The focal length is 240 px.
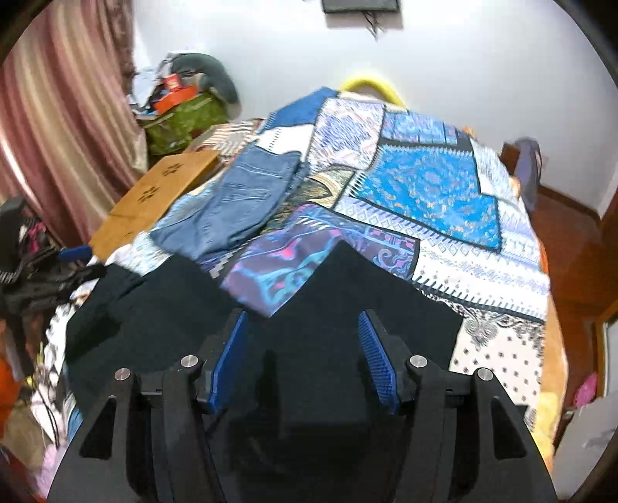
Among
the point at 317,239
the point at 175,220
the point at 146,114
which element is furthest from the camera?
the point at 146,114

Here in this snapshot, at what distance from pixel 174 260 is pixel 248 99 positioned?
1580mm

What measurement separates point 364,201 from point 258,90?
146.7cm

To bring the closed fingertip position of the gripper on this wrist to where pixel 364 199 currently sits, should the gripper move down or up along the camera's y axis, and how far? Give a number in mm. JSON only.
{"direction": "up", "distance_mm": 124}

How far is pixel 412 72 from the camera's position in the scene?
902 millimetres

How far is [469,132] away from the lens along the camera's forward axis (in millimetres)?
573

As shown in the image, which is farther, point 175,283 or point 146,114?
point 146,114

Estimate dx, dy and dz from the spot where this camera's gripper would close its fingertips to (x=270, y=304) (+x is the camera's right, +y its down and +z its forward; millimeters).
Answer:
(-34, 11, 111)

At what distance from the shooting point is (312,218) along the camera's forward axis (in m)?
0.298

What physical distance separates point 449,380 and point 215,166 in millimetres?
861

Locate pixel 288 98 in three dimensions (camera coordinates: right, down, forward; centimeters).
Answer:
(-9.0, -104.2, 129.2)

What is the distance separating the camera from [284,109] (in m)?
0.652

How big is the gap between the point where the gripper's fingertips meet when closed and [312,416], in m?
0.079

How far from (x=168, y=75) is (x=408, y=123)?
5.127ft

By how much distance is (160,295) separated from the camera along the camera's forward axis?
219 millimetres

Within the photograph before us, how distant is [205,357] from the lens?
0.076 meters

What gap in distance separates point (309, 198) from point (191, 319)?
0.766 feet

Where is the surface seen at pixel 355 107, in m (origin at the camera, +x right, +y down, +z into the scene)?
(0.146, -0.416, 0.550)

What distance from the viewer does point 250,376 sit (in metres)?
0.168

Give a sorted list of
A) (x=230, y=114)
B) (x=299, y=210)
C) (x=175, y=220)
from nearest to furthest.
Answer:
(x=299, y=210) → (x=175, y=220) → (x=230, y=114)

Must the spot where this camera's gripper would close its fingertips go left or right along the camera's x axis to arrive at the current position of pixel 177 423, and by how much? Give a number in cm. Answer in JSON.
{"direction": "left", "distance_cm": 3.4}

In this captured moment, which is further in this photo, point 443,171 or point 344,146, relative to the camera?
point 344,146

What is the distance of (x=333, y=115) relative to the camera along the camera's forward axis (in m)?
0.546

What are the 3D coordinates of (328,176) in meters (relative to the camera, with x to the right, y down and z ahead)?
(0.045, -0.139, 0.386)

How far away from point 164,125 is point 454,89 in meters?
1.773

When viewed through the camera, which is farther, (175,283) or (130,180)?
(130,180)

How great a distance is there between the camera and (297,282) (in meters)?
0.254
